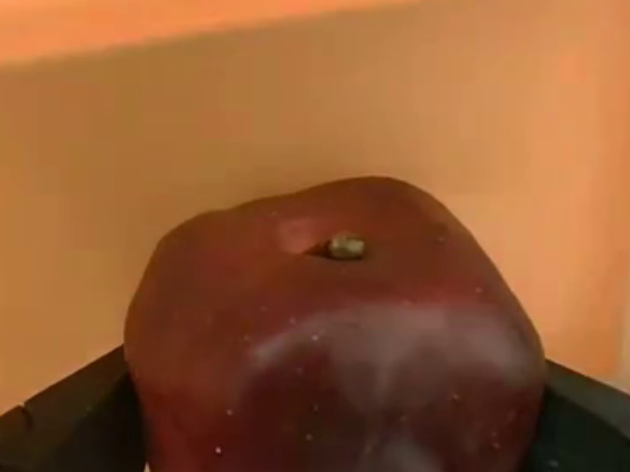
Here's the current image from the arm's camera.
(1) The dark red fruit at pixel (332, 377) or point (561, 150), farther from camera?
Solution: Point (561, 150)
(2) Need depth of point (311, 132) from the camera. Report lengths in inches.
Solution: 4.5 in
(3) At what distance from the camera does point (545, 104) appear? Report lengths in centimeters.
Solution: 12.1 cm
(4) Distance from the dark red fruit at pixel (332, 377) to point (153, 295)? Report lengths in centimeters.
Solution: 3.0 cm
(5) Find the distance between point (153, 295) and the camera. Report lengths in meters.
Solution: 0.080 m
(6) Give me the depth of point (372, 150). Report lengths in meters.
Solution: 0.118 m
